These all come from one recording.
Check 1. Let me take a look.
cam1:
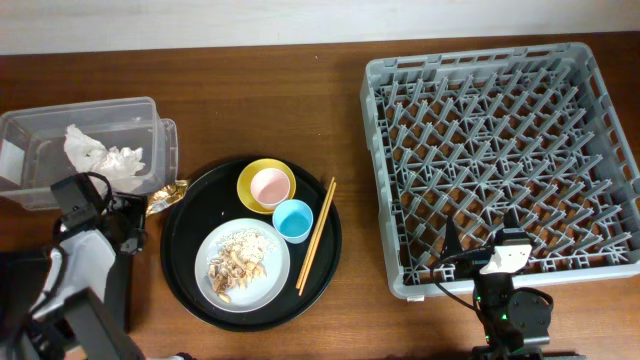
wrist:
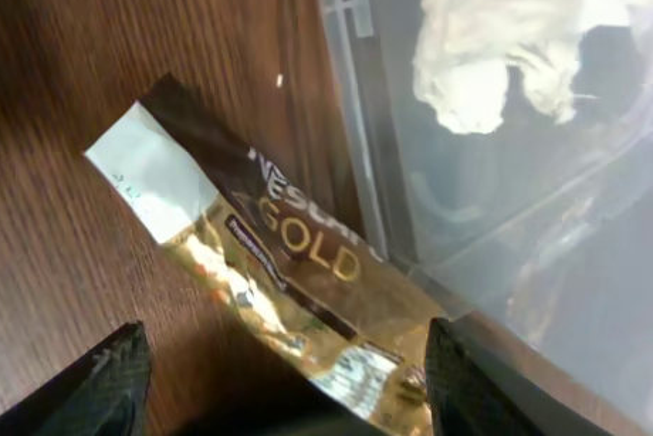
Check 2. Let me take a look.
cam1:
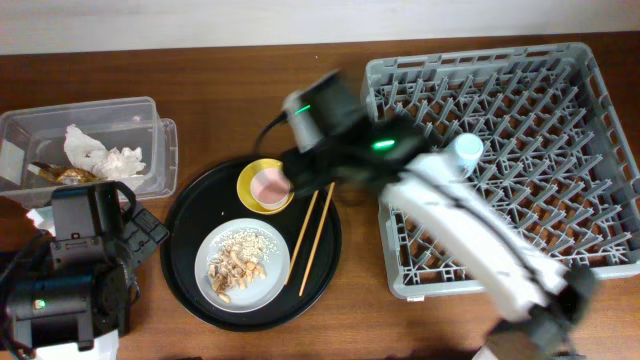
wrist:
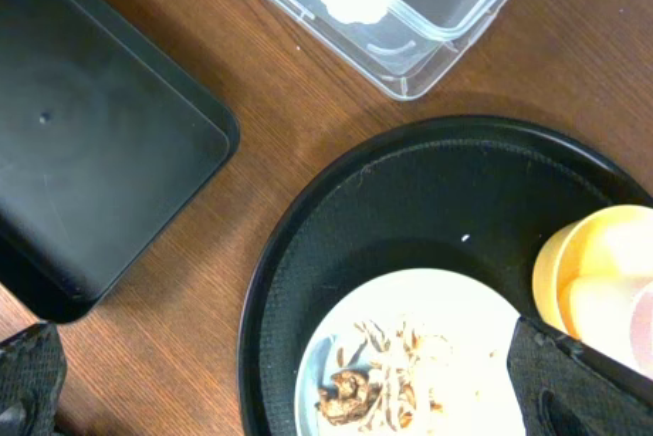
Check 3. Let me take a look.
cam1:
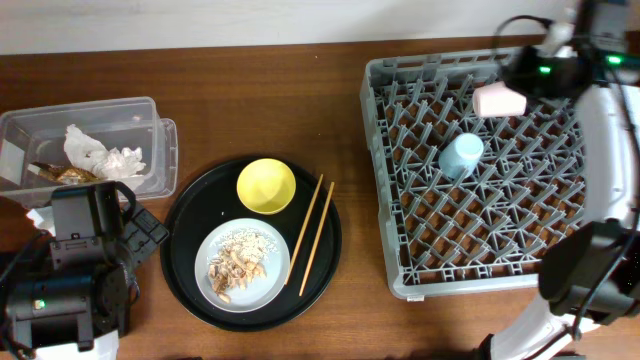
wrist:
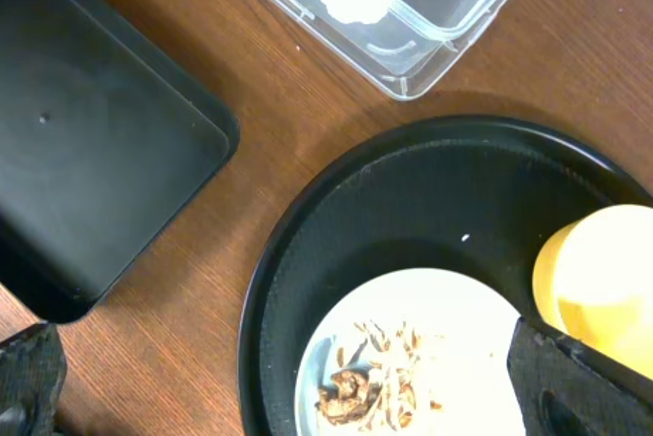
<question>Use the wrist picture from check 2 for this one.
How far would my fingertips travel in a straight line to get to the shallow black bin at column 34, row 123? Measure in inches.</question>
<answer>13</answer>
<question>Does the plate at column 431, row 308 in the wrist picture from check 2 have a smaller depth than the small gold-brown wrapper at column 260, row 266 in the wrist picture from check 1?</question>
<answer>no</answer>
